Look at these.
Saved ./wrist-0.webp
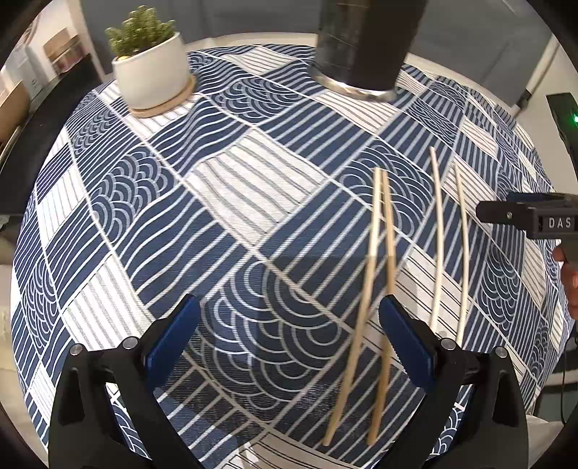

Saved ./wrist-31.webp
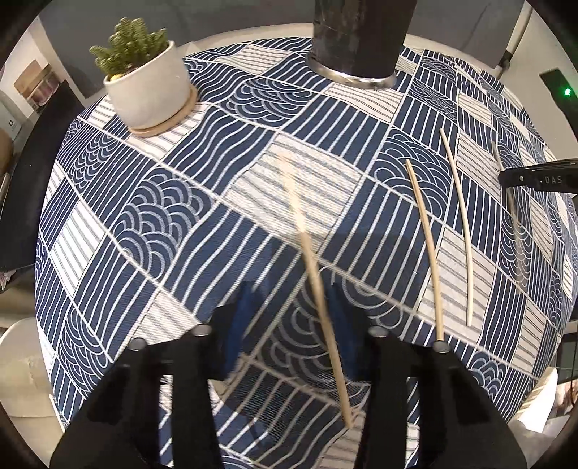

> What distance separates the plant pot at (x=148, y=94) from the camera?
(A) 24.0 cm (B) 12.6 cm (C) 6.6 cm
B
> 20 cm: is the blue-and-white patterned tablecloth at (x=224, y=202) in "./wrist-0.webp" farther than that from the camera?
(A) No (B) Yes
A
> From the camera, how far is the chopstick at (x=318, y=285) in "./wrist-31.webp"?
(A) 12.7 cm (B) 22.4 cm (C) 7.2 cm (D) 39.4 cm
A
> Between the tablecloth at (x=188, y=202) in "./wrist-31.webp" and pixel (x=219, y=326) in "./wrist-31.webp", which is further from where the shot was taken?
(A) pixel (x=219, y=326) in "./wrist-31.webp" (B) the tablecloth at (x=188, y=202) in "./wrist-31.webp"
B
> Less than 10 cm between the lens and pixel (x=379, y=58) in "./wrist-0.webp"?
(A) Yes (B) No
B
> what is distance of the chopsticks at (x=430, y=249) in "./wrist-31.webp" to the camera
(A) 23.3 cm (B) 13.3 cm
B
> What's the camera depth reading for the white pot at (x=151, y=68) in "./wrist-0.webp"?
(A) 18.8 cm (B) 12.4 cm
B
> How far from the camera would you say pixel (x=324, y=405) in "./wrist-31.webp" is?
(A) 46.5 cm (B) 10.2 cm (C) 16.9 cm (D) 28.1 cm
B
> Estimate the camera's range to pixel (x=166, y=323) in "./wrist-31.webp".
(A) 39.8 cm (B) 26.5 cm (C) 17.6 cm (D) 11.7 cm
D
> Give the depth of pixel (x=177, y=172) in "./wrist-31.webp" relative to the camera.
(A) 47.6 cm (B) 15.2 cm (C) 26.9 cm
B
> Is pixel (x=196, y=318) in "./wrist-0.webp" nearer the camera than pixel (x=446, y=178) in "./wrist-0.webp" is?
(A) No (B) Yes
B
